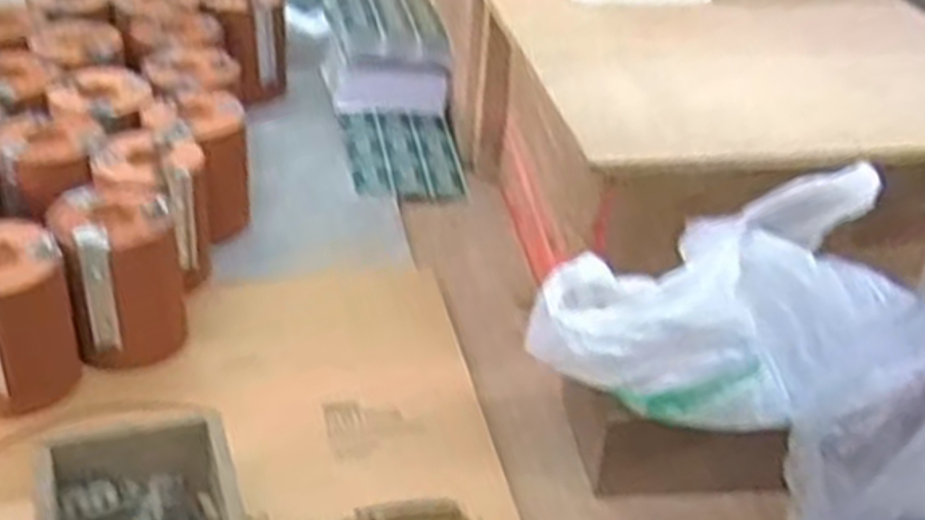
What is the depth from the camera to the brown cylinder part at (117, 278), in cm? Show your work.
Edge pixels: (92, 185), (140, 368)
True size across the view ≈ 12.6 cm
Size in pixels = √((140 - 92)² + (368 - 185)²) = 189 px
Focal length ≈ 1110 px
Depth = focal length · true size / size in pixels = 1110 · 12.6 / 189 = 74.0 cm
